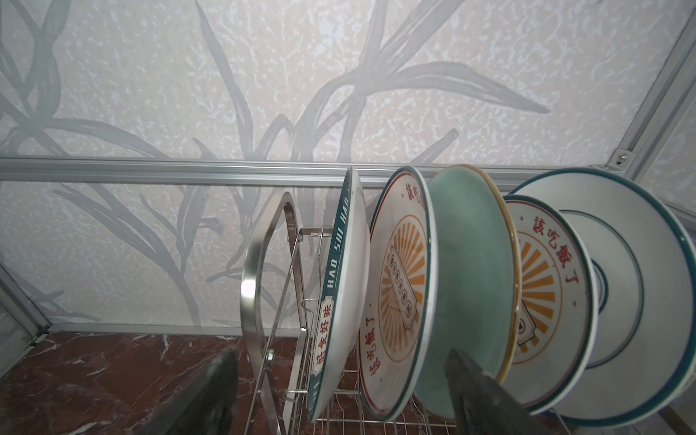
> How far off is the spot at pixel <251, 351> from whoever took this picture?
about 19.5 cm
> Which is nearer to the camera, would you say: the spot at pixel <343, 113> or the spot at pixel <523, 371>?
the spot at pixel <523, 371>
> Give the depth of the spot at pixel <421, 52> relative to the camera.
about 34.3 cm
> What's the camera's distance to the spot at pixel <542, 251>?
about 20.2 cm
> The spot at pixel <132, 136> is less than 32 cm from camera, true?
no
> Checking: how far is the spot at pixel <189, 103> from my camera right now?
about 38.0 cm
